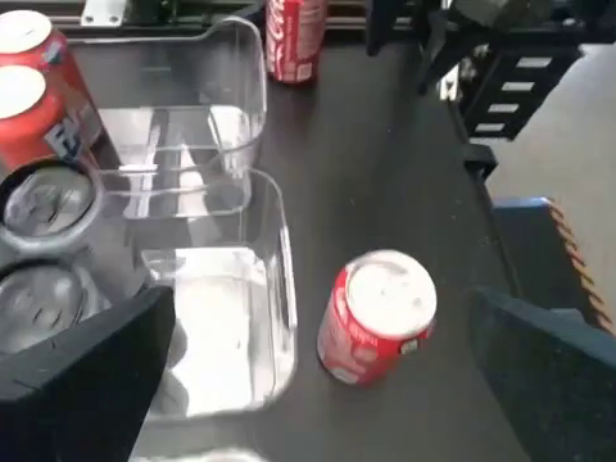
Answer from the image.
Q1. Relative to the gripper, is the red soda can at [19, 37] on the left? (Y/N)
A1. Y

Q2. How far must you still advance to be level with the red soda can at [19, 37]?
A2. About 278 millimeters.

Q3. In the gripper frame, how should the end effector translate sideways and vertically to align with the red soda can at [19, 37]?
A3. Left by 232 millimeters and up by 93 millimeters.

